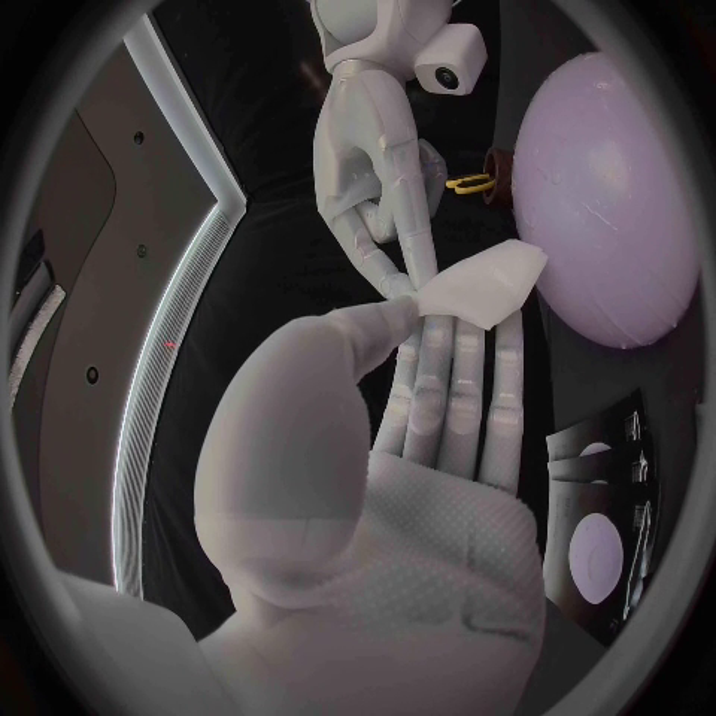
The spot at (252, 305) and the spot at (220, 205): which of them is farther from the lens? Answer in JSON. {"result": "spot at (220, 205)"}
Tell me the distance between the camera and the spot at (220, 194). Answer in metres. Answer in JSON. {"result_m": 1.028}
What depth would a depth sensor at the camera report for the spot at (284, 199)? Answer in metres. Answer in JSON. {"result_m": 1.140}
